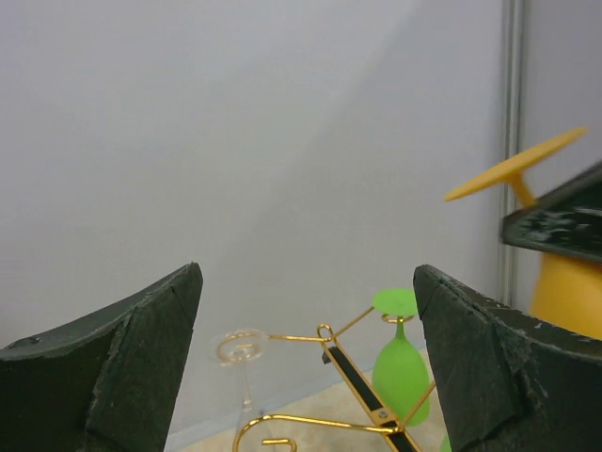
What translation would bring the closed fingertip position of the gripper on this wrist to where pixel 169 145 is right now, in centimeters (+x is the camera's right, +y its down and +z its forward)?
(-20.9, -14.3, 41.1)

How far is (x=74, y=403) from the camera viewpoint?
70 millimetres

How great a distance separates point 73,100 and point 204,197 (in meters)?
0.222

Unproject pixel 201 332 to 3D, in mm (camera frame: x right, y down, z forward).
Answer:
(-185, 189, 651)

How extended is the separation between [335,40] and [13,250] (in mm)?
592

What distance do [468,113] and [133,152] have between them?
655 mm

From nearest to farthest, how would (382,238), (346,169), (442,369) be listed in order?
(442,369) → (346,169) → (382,238)

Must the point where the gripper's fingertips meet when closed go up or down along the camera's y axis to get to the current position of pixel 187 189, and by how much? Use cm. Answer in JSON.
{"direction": "up", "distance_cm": 7.8}

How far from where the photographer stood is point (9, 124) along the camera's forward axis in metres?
0.477

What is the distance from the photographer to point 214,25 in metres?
0.547

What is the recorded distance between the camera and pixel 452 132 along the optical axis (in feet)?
2.510

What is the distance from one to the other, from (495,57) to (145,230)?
76.8 centimetres

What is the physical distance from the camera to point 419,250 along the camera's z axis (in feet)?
2.631

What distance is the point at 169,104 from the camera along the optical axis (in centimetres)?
54.8

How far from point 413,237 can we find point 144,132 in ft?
1.819

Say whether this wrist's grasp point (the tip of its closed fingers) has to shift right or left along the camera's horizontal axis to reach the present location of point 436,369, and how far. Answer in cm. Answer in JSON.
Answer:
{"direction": "right", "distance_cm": 4.3}

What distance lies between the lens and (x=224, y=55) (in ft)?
1.842

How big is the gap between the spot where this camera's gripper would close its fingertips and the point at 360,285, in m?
0.630

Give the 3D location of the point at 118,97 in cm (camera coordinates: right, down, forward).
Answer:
(-26.8, -18.4, 51.9)

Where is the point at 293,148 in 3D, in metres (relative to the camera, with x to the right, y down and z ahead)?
(-0.022, -0.136, 0.639)

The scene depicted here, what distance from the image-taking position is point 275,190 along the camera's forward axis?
64.4 centimetres

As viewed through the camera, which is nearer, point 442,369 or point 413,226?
point 442,369

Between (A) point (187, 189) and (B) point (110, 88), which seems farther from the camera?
(A) point (187, 189)

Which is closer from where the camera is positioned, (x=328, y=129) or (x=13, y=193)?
(x=13, y=193)

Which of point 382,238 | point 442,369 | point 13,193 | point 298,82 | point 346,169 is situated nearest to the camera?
point 442,369

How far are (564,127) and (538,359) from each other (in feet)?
2.687

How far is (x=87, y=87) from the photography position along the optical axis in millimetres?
502
